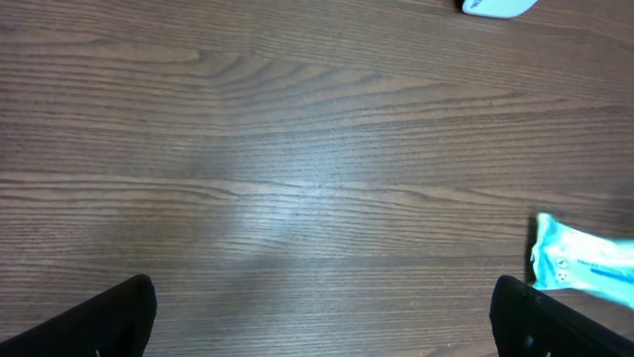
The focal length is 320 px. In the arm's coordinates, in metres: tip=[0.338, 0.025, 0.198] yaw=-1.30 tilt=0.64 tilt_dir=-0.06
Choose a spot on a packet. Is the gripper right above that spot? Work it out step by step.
Packet: at (584, 267)
Going straight down, the gripper lands at: (263, 248)
Error right in the picture ≈ 0.360 m
Error up in the picture ≈ -0.023 m
Picture right, in the arm's axes = (cos(yaw), sin(yaw)) = (cos(-1.30), sin(-1.30)) = (0.267, -0.964)
Picture up, in the arm's axes = (-sin(yaw), cos(yaw)) = (0.964, 0.267)
Move = error right · picture right + error up · picture up = 0.360 · (0.267, -0.964) + (-0.023) · (0.964, 0.267) = (0.074, -0.353) m
Goal = tip + move = (0.338, 0.025) + (0.074, -0.353) = (0.412, -0.328) m
Distance to move = √(0.074² + (-0.353)²) = 0.361 m
Lined up (within 0.02 m)? 0.361 ≥ 0.02, so no
